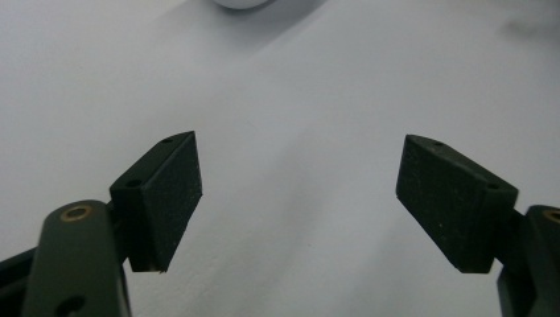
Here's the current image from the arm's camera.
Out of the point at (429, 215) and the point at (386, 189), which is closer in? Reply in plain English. Out of the point at (429, 215) and the point at (386, 189), closest to the camera is the point at (429, 215).
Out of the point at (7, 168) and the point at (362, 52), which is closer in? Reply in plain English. Out of the point at (7, 168) and the point at (362, 52), closest to the camera is the point at (7, 168).
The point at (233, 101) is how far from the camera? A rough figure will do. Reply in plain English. The distance between the camera and the point at (233, 101) comes out to 0.21 meters.
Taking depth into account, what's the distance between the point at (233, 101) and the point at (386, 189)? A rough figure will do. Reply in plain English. Going straight from the point at (233, 101) to the point at (386, 189) covers 0.12 meters.
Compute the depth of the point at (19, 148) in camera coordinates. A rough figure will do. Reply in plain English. The camera sees the point at (19, 148) at a depth of 0.19 meters.
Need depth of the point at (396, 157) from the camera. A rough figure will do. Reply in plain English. From where the picture was taken, the point at (396, 157) is about 0.19 meters away.
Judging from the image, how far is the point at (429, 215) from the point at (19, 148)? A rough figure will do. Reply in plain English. The point at (429, 215) and the point at (19, 148) sit about 0.24 meters from each other.
